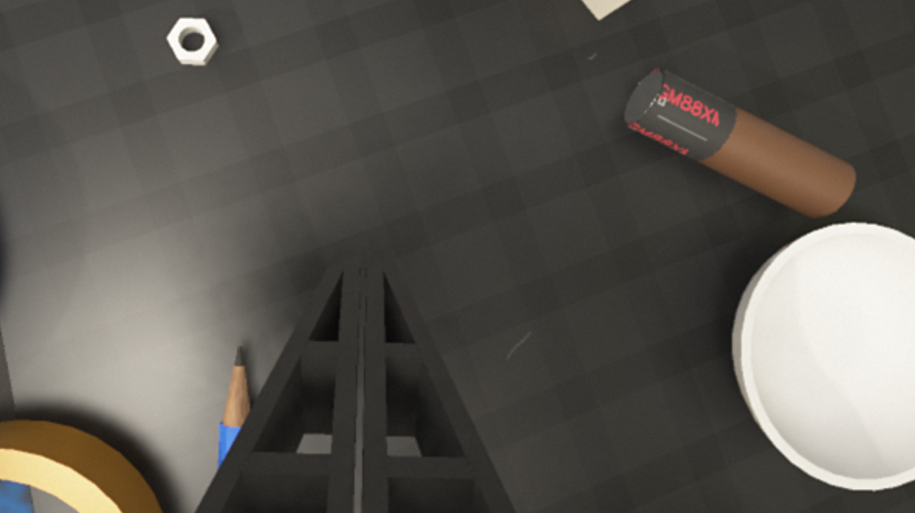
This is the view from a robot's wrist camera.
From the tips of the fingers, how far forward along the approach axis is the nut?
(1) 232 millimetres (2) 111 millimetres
2
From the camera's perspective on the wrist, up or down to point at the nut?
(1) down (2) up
2
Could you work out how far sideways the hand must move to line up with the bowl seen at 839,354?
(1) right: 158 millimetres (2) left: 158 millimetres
1
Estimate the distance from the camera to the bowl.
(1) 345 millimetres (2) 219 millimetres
2
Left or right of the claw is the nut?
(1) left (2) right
1
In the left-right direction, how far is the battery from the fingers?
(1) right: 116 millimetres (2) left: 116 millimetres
1
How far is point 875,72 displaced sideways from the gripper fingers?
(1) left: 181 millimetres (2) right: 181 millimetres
2
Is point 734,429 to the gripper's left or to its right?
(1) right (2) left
1
